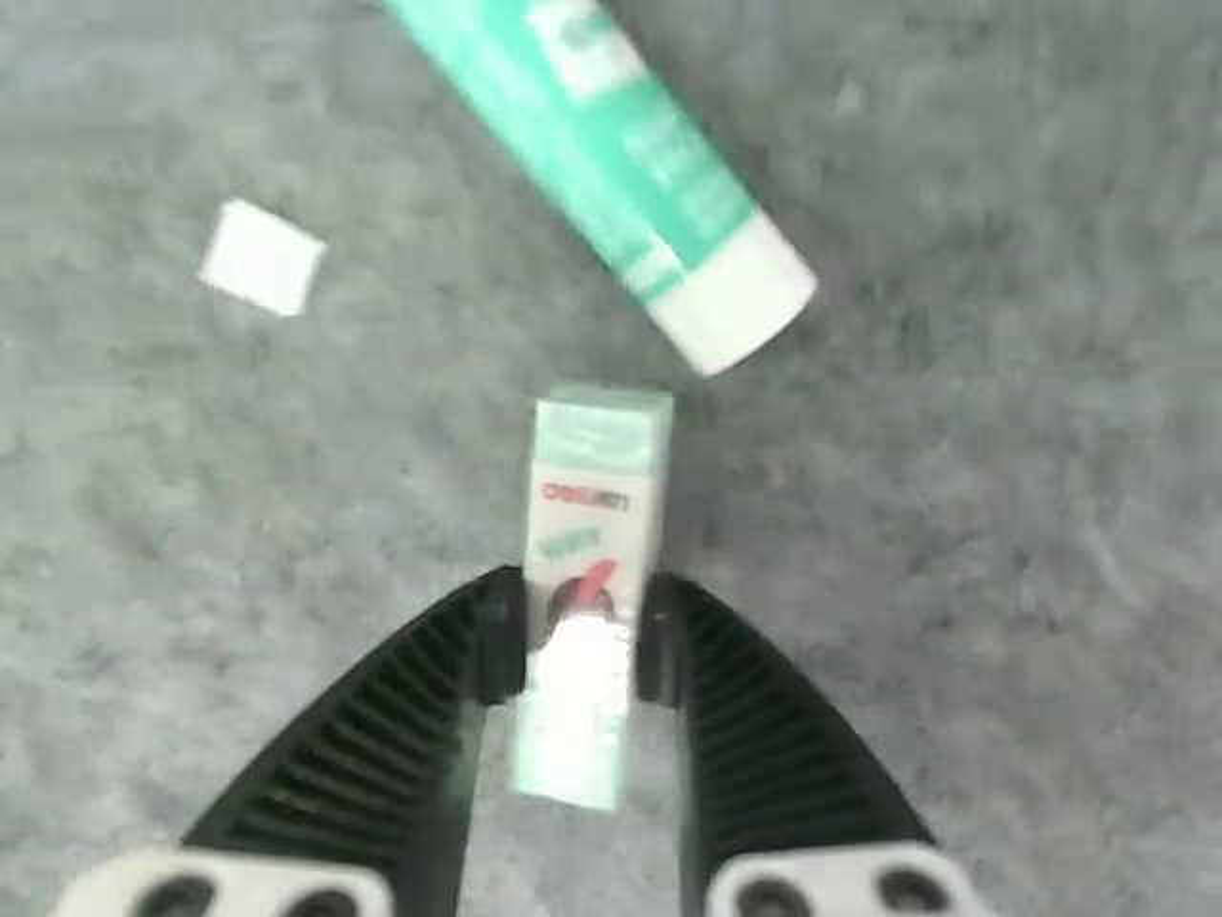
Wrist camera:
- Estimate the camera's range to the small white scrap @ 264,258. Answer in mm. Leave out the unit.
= 132
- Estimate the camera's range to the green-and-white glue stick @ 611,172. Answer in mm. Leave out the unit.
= 113
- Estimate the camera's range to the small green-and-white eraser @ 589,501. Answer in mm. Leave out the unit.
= 121
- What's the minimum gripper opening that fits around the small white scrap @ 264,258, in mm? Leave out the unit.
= 17
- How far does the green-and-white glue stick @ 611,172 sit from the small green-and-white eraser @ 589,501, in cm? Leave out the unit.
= 4.4
